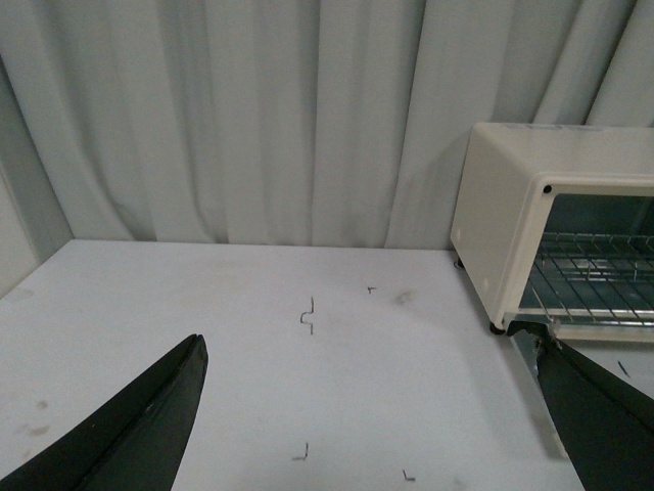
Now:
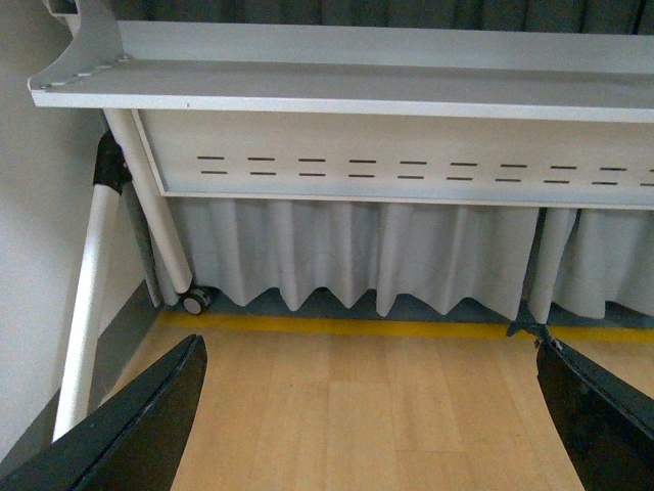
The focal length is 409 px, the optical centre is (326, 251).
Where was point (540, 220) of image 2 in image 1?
hidden
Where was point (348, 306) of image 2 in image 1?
hidden
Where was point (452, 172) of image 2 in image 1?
hidden
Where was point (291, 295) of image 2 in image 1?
hidden
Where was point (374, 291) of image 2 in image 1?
hidden
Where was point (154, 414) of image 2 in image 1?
on the gripper
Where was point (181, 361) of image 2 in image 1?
on the gripper
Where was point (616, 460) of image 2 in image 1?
on the gripper
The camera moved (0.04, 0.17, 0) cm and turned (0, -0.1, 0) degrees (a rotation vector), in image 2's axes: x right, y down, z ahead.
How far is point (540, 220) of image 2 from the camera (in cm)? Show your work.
Same point in image 1: hidden, so can't triangulate
Depth by eye: about 82.8 cm
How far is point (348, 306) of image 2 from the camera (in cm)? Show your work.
Same point in image 1: hidden, so can't triangulate
Depth by eye: about 93.9 cm
